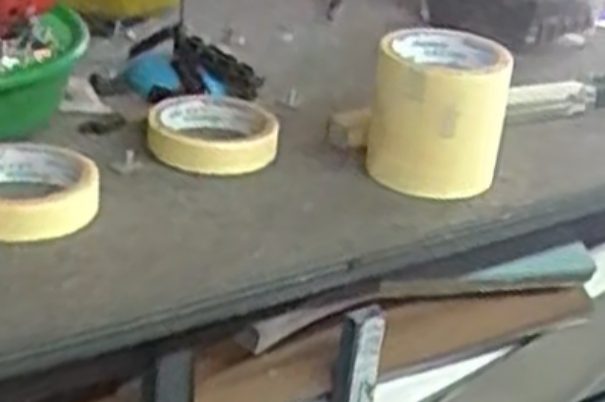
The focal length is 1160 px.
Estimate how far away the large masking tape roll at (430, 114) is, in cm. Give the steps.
Edge pixels: (438, 28), (438, 201)
True size ~ 12.0 cm
Size in the image = 201 - 28 = 173 px
Distance from the camera = focal length * true size / size in the image = 1160 * 12.0 / 173 = 80.5 cm
